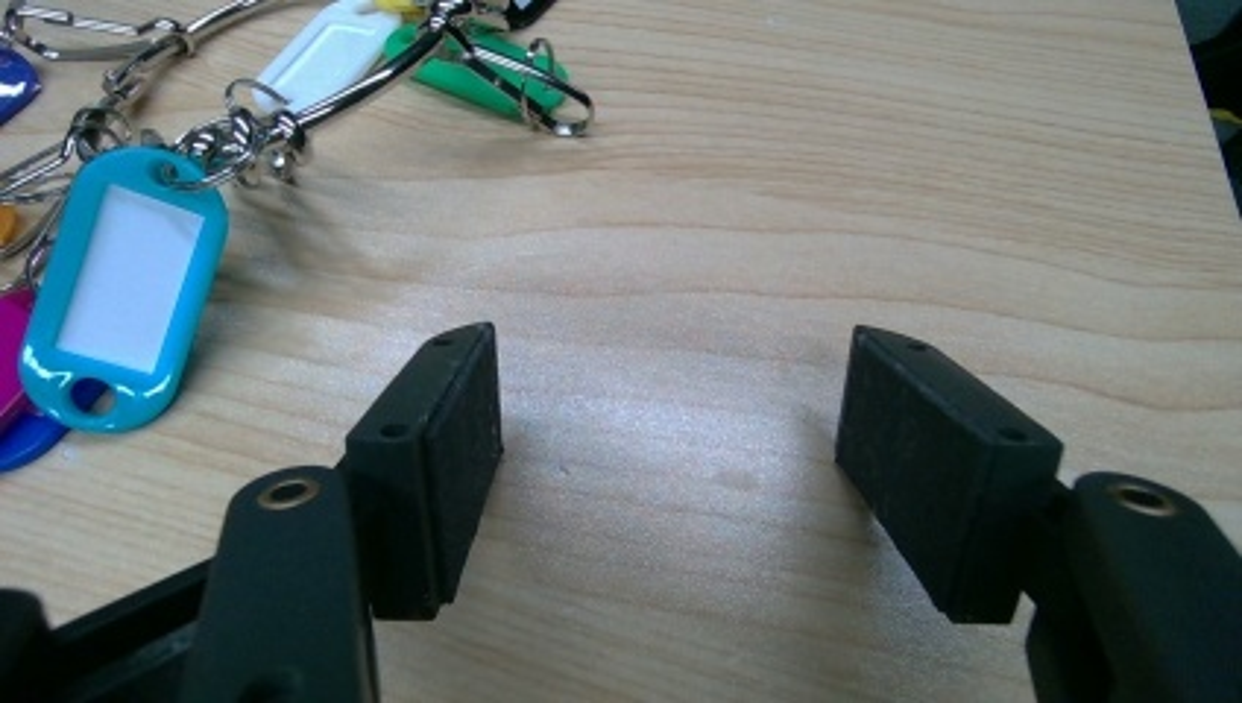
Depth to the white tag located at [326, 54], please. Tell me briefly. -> Estimated at 15.4 cm.
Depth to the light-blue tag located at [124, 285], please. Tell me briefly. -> Estimated at 10.4 cm.
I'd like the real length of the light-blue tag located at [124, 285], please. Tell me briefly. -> Around 4.9 cm long.
